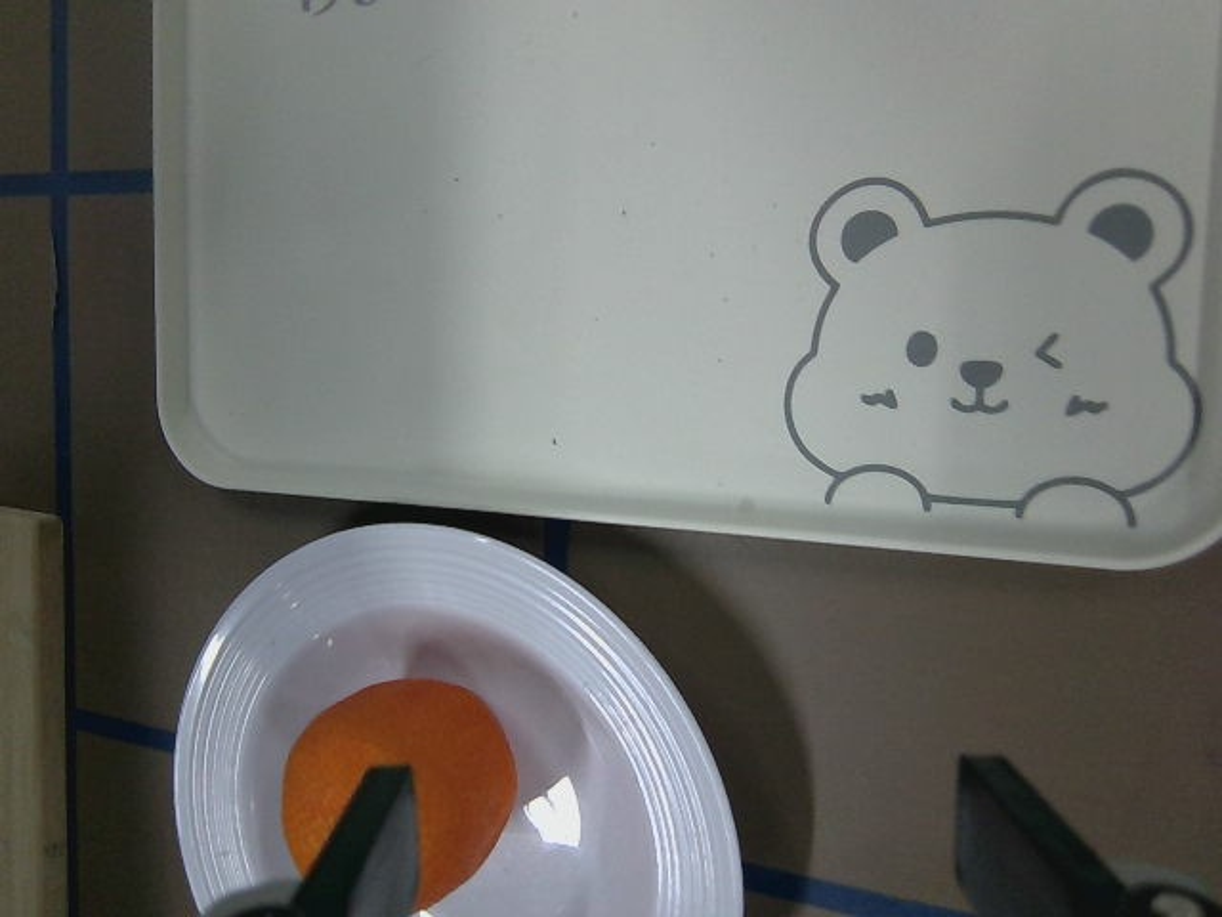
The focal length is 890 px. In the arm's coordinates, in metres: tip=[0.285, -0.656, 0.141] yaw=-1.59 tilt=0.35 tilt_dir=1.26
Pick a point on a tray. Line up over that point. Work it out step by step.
Tray: at (846, 272)
Spot straight below the gripper: (793, 626)
Gap right in the picture ≈ 0.020 m
Gap up in the picture ≈ 0.112 m
Picture right, in the arm's axes = (cos(yaw), sin(yaw)) = (cos(-1.59), sin(-1.59)) = (-0.019, -1.000)
Picture up, in the arm's axes = (-sin(yaw), cos(yaw)) = (1.000, -0.019)
Move = gap right × picture right + gap up × picture up = 0.020 × (-0.019, -1.000) + 0.112 × (1.000, -0.019) = (0.112, -0.022) m
Target = tip + move = (0.285, -0.656) + (0.112, -0.022) = (0.397, -0.678) m
Distance to move = √(0.112² + (-0.022)²) = 0.114 m
Already lined up (within 0.02 m)? 0.114 ≥ 0.02, so no
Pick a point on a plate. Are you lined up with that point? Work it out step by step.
Plate: at (621, 826)
Spot straight below the gripper: (793, 626)
Gap right in the picture ≈ -0.060 m
Gap up in the picture ≈ -0.069 m
Picture right, in the arm's axes = (cos(yaw), sin(yaw)) = (cos(-1.59), sin(-1.59)) = (-0.019, -1.000)
Picture up, in the arm's axes = (-sin(yaw), cos(yaw)) = (1.000, -0.019)
Move = gap right × picture right + gap up × picture up = -0.060 × (-0.019, -1.000) + (-0.069) × (1.000, -0.019) = (-0.068, 0.061) m
Target = tip + move = (0.285, -0.656) + (-0.068, 0.061) = (0.217, -0.595) m
Distance to move = √((-0.068)² + 0.061²) = 0.091 m
Lined up (within 0.02 m)? 0.091 ≥ 0.02, so no
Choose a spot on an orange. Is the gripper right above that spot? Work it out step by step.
Orange: at (426, 725)
Spot straight below the gripper: (793, 626)
Gap right in the picture ≈ -0.110 m
Gap up in the picture ≈ -0.027 m
Picture right, in the arm's axes = (cos(yaw), sin(yaw)) = (cos(-1.59), sin(-1.59)) = (-0.019, -1.000)
Picture up, in the arm's axes = (-sin(yaw), cos(yaw)) = (1.000, -0.019)
Move = gap right × picture right + gap up × picture up = -0.110 × (-0.019, -1.000) + (-0.027) × (1.000, -0.019) = (-0.025, 0.111) m
Target = tip + move = (0.285, -0.656) + (-0.025, 0.111) = (0.260, -0.545) m
Distance to move = √((-0.025)² + 0.111²) = 0.114 m
Lined up (within 0.02 m)? 0.114 ≥ 0.02, so no
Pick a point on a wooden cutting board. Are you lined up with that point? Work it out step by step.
Wooden cutting board: at (31, 539)
Spot straight below the gripper: (793, 626)
Gap right in the picture ≈ -0.334 m
Gap up in the picture ≈ 0.027 m
Picture right, in the arm's axes = (cos(yaw), sin(yaw)) = (cos(-1.59), sin(-1.59)) = (-0.019, -1.000)
Picture up, in the arm's axes = (-sin(yaw), cos(yaw)) = (1.000, -0.019)
Move = gap right × picture right + gap up × picture up = -0.334 × (-0.019, -1.000) + 0.027 × (1.000, -0.019) = (0.033, 0.333) m
Target = tip + move = (0.285, -0.656) + (0.033, 0.333) = (0.318, -0.323) m
Distance to move = √(0.033² + 0.333²) = 0.335 m
Lined up (within 0.02 m)? 0.335 ≥ 0.02, so no
